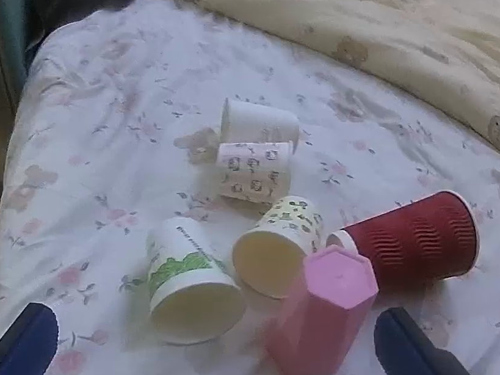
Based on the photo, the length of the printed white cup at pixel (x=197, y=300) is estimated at four inches.
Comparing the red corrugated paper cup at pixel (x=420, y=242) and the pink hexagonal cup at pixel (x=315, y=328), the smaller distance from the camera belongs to the pink hexagonal cup.
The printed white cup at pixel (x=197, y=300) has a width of two inches.
